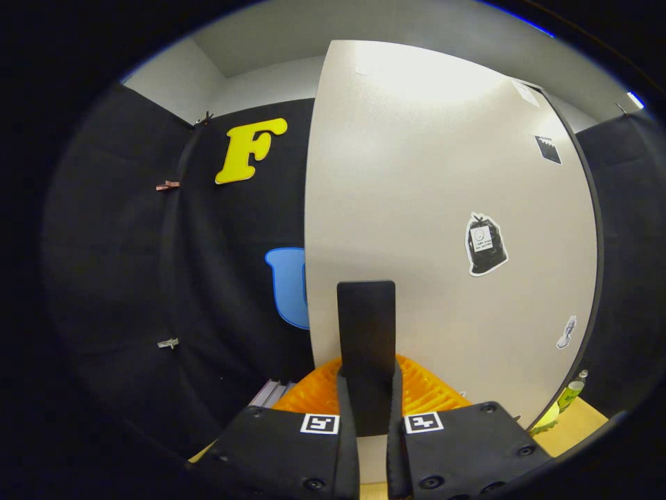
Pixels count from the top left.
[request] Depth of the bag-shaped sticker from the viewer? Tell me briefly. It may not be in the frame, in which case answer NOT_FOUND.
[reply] The bag-shaped sticker sits about 6.5 inches away.
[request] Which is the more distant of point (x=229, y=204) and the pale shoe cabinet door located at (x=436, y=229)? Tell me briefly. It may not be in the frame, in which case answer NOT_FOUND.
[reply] Point (x=229, y=204), I'd say.
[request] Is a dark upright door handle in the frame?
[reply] yes
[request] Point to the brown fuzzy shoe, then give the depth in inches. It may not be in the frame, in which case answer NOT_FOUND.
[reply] NOT_FOUND
